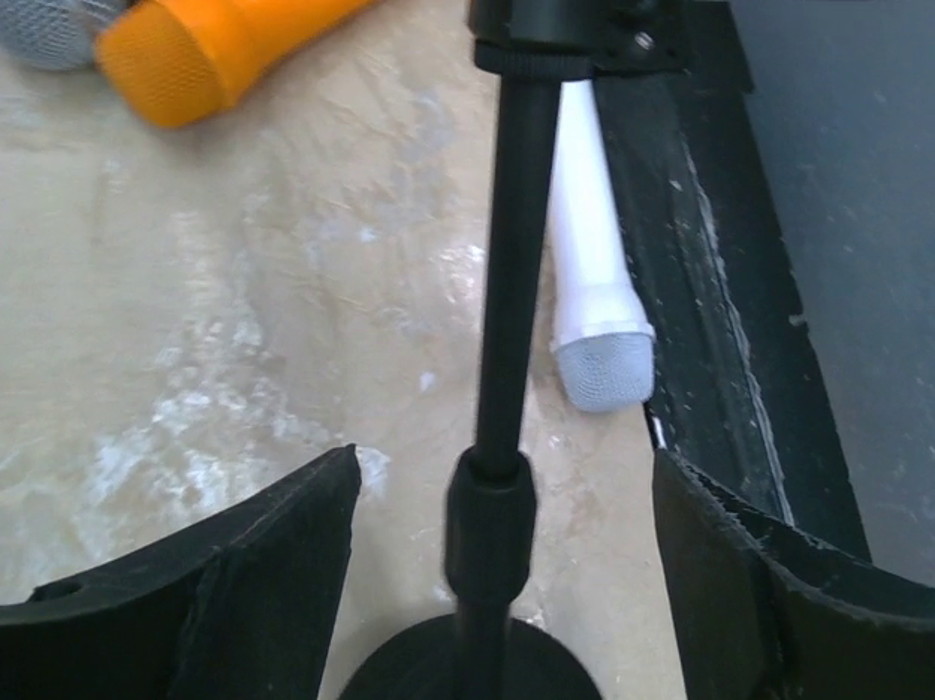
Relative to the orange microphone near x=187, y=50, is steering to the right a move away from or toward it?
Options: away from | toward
away from

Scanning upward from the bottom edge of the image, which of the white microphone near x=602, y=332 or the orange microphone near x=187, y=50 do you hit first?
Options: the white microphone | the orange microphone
the white microphone

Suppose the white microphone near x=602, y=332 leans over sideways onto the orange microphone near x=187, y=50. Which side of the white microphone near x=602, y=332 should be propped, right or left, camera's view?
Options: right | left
left

